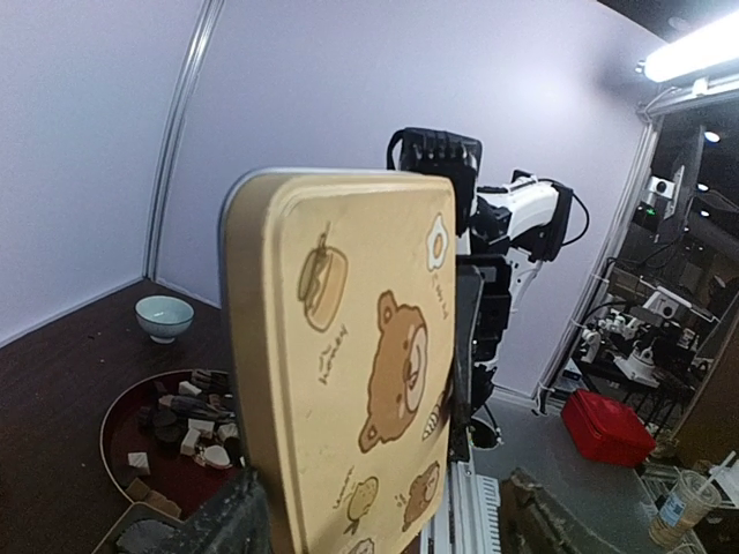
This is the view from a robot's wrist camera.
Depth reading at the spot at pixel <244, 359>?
Somewhere near 79 mm.
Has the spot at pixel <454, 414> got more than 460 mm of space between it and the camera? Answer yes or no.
No
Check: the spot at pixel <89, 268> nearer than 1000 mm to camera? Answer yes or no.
Yes
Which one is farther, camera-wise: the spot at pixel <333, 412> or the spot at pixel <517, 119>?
That would be the spot at pixel <517, 119>.
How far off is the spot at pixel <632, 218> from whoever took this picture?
Roughly 713 mm from the viewpoint.
